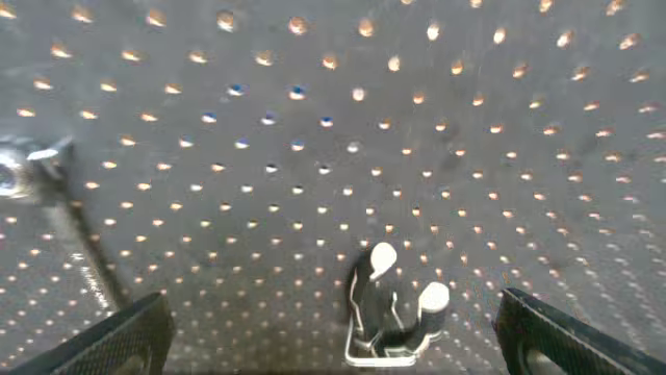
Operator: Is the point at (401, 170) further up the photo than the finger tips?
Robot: Yes.
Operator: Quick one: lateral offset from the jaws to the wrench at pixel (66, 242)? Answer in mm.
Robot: Left 155 mm.
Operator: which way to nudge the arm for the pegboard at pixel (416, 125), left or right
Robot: Right.
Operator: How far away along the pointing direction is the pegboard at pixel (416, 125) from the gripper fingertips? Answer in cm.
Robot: 7.7 cm.
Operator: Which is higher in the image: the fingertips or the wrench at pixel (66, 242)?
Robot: The wrench at pixel (66, 242).
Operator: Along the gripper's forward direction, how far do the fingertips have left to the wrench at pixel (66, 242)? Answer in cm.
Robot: 7.8 cm.
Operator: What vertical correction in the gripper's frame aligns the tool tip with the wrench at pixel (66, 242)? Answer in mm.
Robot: Down 39 mm.
